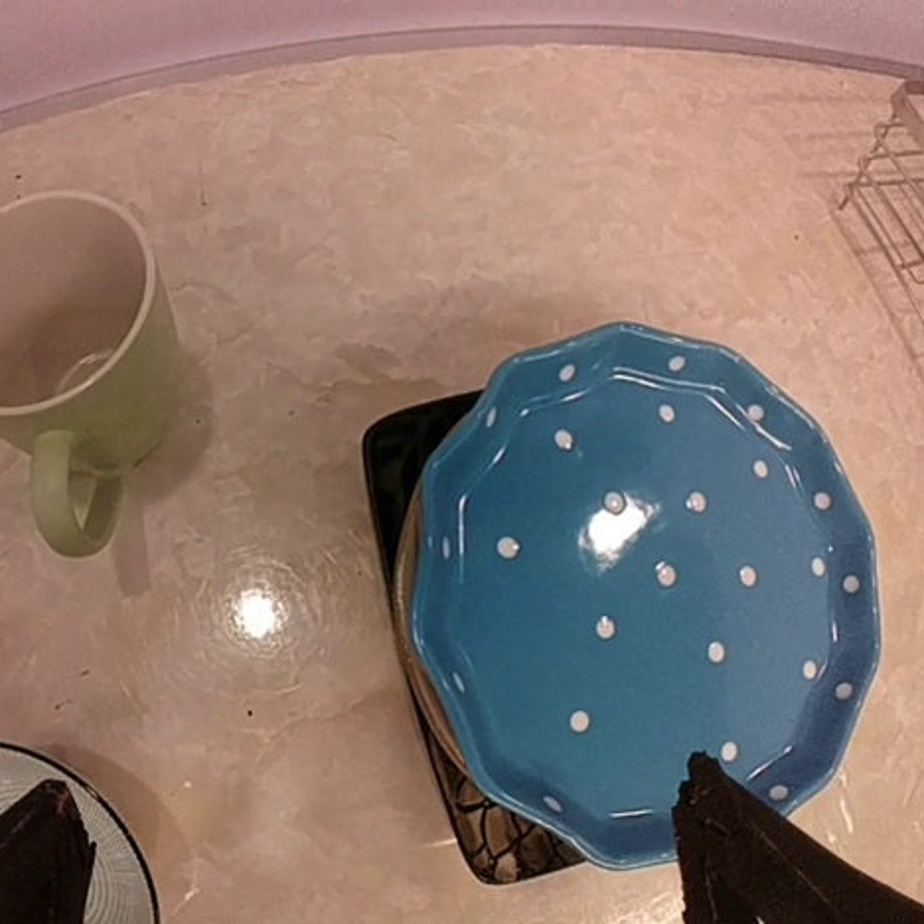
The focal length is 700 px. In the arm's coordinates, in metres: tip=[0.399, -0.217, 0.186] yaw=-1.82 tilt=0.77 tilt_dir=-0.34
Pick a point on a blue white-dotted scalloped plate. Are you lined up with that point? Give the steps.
Blue white-dotted scalloped plate: pixel (646, 583)
Going straight down, the gripper lands at: (335, 740)
Gap right in the image ≈ 0.108 m
Gap up in the image ≈ 0.052 m
Image right, in the arm's axes = (cos(yaw), sin(yaw)) = (cos(-1.82), sin(-1.82)) = (-0.247, -0.969)
Image up, in the arm's axes = (-sin(yaw), cos(yaw)) = (0.969, -0.247)
Move = gap right * image right + gap up * image up = 0.108 * (-0.247, -0.969) + 0.052 * (0.969, -0.247) = (0.024, -0.117) m
Goal = tip + move = (0.399, -0.217) + (0.024, -0.117) = (0.423, -0.334) m
Length of the move = sqrt(0.024^2 + (-0.117)^2) = 0.119 m
Lined up (within 0.02 m)? 0.119 >= 0.02, so no
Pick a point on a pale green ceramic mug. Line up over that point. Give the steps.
Pale green ceramic mug: pixel (48, 320)
Going straight down, the gripper lands at: (335, 740)
Gap right in the image ≈ -0.118 m
Gap up in the image ≈ 0.161 m
Image right, in the arm's axes = (cos(yaw), sin(yaw)) = (cos(-1.82), sin(-1.82)) = (-0.247, -0.969)
Image up, in the arm's axes = (-sin(yaw), cos(yaw)) = (0.969, -0.247)
Move = gap right * image right + gap up * image up = -0.118 * (-0.247, -0.969) + 0.161 * (0.969, -0.247) = (0.185, 0.075) m
Goal = tip + move = (0.399, -0.217) + (0.185, 0.075) = (0.584, -0.142) m
Length of the move = sqrt(0.185^2 + 0.075^2) = 0.200 m
Already lined up (within 0.02 m)? 0.200 >= 0.02, so no
